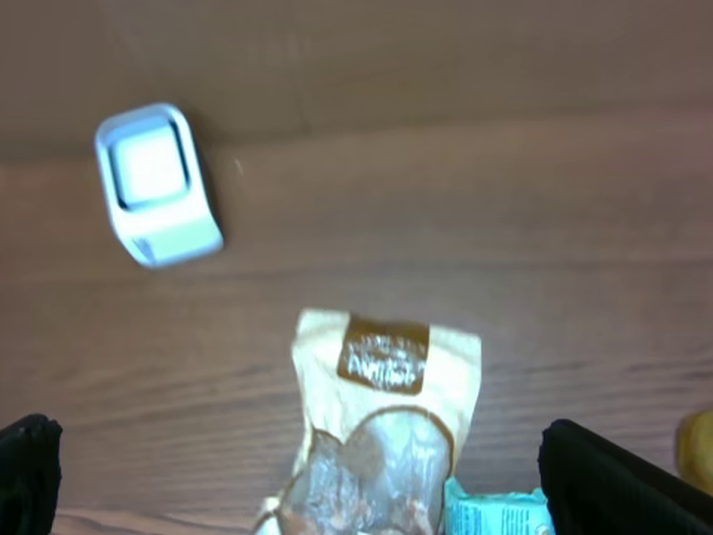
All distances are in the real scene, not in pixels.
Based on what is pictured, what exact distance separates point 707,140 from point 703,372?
22.6 centimetres

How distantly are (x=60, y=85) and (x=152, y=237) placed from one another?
0.194 metres

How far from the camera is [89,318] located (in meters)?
0.455

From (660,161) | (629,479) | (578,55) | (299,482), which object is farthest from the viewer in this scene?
(660,161)

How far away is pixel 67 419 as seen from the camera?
1.360ft

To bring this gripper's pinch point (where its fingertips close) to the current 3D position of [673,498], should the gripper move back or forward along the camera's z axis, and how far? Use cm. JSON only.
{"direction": "back", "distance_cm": 2.7}

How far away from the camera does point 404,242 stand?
0.462 metres

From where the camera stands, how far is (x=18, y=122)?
1.659 feet

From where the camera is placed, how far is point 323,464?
0.347m

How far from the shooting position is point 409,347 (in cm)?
40.3

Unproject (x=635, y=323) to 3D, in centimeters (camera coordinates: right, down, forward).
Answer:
(22.6, 4.6, 41.5)

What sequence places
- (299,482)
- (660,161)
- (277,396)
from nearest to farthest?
(299,482), (277,396), (660,161)

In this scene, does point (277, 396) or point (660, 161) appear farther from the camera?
point (660, 161)

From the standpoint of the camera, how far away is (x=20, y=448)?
7.7cm

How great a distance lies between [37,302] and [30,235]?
87 mm

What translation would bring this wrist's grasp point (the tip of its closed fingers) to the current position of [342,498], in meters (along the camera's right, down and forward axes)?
(-0.001, 0.128, 0.245)

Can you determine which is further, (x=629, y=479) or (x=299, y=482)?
(x=299, y=482)

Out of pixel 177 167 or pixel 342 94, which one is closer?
pixel 177 167

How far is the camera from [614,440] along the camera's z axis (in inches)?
14.96

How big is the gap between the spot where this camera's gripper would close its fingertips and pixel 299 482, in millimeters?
286

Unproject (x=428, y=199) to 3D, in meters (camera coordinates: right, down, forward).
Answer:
(0.069, -0.066, 0.480)

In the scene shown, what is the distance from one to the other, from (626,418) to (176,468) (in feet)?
1.182

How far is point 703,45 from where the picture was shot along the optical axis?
43.9 centimetres

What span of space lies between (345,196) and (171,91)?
205mm

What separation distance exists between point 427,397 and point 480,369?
2.02 inches

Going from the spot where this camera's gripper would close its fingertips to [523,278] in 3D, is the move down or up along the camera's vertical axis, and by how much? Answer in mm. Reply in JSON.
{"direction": "up", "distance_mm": 25}

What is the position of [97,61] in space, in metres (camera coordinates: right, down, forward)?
(-0.245, -0.195, 0.431)
